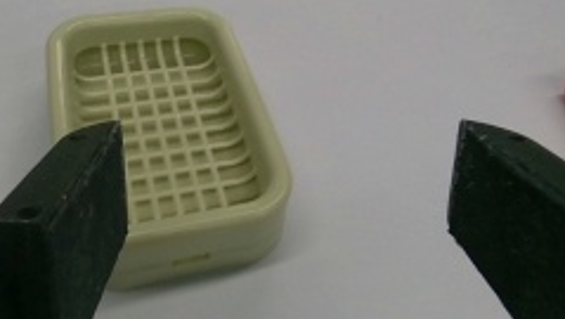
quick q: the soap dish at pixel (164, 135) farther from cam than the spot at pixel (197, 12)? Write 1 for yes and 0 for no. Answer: 0
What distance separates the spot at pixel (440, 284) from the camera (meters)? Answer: About 0.212 meters.
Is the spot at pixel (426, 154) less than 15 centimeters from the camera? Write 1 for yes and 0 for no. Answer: 0
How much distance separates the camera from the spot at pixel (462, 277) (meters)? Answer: It's about 0.216 meters away.
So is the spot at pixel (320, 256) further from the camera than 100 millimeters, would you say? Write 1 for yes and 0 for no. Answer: 1
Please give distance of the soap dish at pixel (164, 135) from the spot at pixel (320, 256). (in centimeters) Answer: That's roughly 8.0 centimeters.
